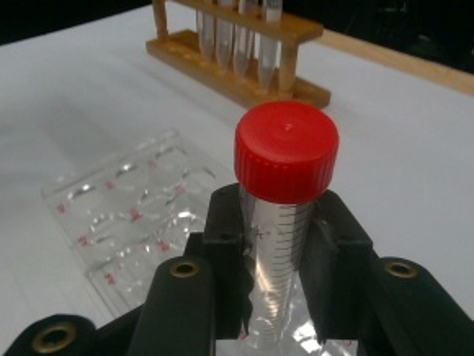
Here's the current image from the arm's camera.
the wooden rack observed depth: 43.5 cm
true width of the red cap: 1.6 cm
measured distance the wooden rack seen at (172,46) to the red cap seen at (286,137): 42.4 cm
